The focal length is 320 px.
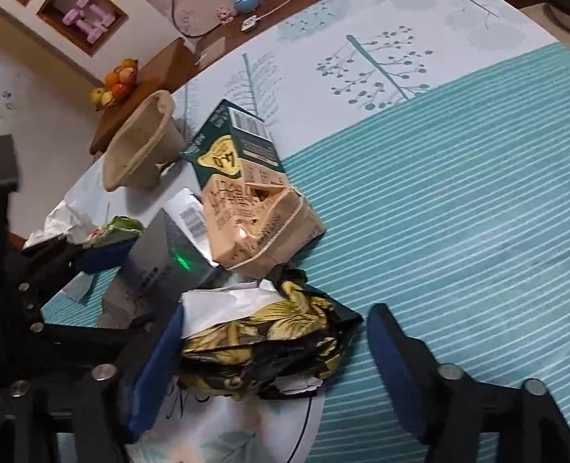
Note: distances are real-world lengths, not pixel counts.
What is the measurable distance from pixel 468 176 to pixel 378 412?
0.122 meters

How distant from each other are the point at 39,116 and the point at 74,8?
1.275 meters

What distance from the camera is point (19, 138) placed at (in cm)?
177.0

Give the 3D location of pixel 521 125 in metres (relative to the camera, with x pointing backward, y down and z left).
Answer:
(-0.132, -0.057, -0.131)

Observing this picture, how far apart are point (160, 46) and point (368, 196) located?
1.724 m

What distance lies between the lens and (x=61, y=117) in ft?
6.969

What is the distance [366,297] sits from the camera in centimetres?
14.7

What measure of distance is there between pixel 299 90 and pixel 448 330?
19.6 cm

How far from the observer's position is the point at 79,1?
107.5cm

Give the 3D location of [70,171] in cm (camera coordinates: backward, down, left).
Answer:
(-219.5, -50.1, 179.9)

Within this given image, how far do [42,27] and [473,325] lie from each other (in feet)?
6.606

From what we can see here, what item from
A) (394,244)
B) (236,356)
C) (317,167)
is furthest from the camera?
(317,167)

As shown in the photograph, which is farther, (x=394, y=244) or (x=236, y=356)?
(x=394, y=244)

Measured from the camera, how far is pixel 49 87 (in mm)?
2009

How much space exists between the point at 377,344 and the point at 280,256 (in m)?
0.075

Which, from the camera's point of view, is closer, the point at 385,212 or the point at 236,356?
the point at 236,356

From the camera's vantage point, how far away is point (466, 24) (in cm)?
17.3

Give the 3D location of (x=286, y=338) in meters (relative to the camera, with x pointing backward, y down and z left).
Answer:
(-0.109, 0.038, -0.001)

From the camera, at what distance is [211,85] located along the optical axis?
30.8 cm

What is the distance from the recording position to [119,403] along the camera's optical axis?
0.210ft

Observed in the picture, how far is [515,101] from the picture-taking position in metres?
0.138

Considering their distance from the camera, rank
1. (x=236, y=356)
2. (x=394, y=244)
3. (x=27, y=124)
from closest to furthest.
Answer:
(x=236, y=356)
(x=394, y=244)
(x=27, y=124)
